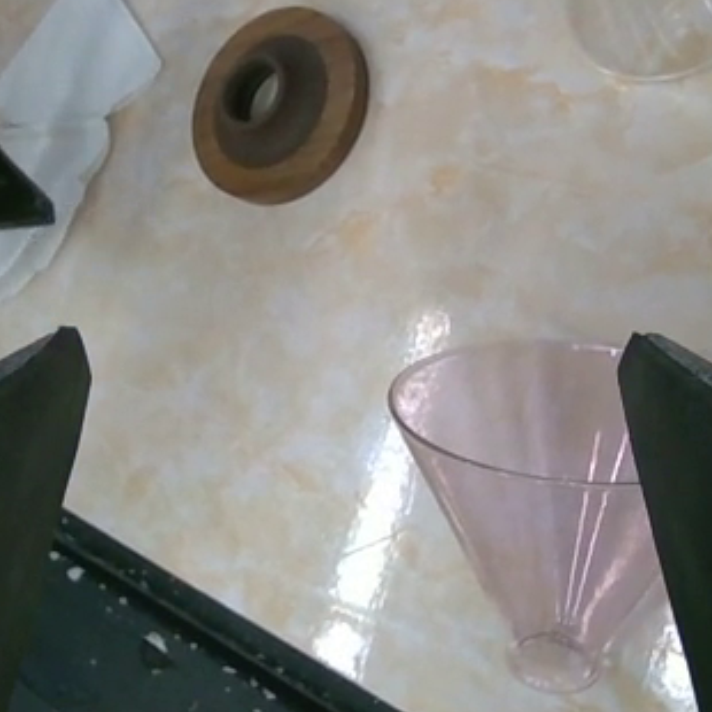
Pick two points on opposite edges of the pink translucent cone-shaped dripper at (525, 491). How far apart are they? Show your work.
Physical size ≈ 12.7 cm
Edges: (498, 345), (562, 690)
Apparent size = √((562 − 498)² + (690 − 345)²) = 351 px
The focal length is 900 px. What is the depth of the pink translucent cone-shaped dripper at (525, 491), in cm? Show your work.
Distance from the camera = focal length × physical size / apparent size = 900 × 12.7 / 351 = 32.6 cm
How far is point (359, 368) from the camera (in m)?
0.393
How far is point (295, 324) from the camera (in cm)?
41.6
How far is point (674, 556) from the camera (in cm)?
12.5
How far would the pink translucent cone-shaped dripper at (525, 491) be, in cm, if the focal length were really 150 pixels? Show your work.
Distance from the camera = focal length × physical size / apparent size = 150 × 12.7 / 351 = 5.4 cm
